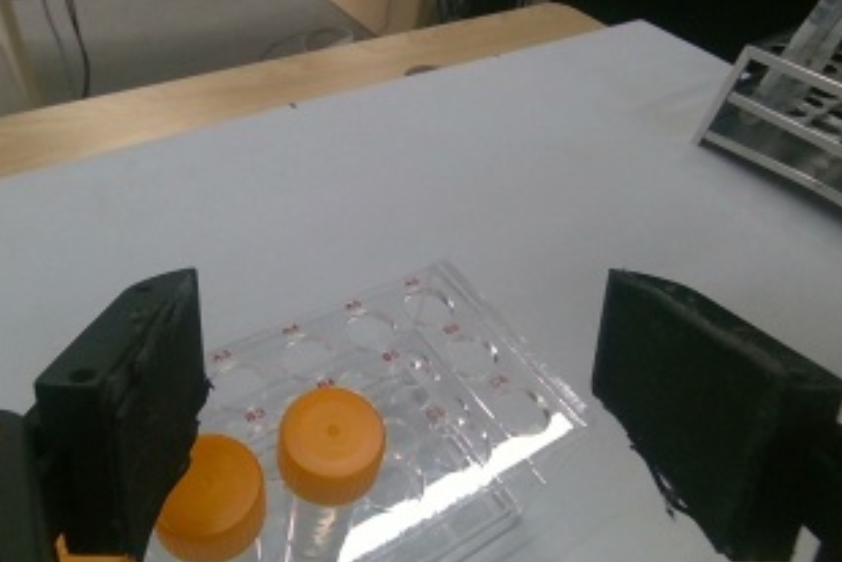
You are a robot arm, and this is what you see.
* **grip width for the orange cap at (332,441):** 20 mm
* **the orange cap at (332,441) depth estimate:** 112 mm
